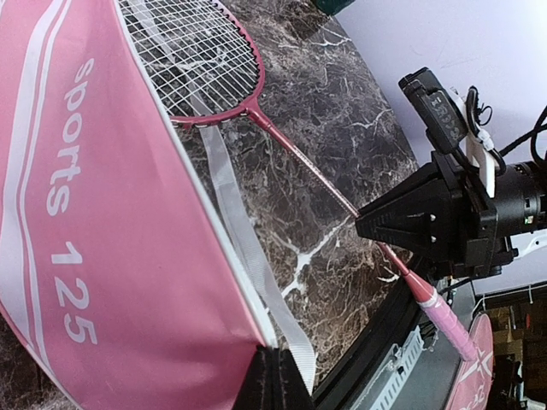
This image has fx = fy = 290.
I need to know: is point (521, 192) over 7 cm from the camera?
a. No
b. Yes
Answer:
b. Yes
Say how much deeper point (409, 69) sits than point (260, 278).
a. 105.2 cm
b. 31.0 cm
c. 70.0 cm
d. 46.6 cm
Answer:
b. 31.0 cm
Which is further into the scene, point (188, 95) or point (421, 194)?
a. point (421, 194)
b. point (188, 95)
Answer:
b. point (188, 95)
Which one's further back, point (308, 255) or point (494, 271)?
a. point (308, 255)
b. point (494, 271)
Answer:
b. point (494, 271)
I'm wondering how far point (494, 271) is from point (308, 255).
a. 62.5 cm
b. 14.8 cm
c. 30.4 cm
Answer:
c. 30.4 cm
